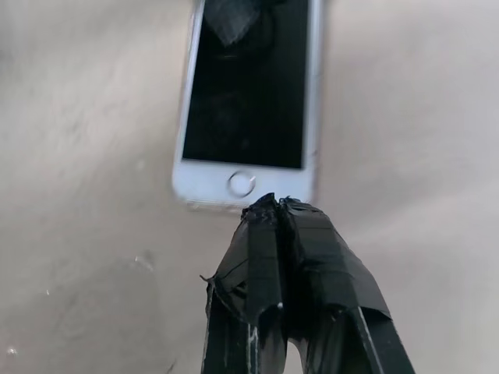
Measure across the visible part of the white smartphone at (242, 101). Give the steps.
True size ≈ 6.1 cm
Edge pixels: (183, 99), (319, 105)
Size in the image = √((319 - 183)² + (105 - 99)²) = 136 px
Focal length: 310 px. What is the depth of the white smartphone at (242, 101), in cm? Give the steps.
Depth = focal length × true size / size in the image = 310 × 6.1 / 136 = 13.9 cm
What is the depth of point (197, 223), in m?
0.13
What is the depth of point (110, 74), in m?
0.14
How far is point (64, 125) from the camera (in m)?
0.14
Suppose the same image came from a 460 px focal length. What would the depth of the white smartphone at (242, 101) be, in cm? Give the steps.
Depth = focal length × true size / size in the image = 460 × 6.1 / 136 = 20.6 cm
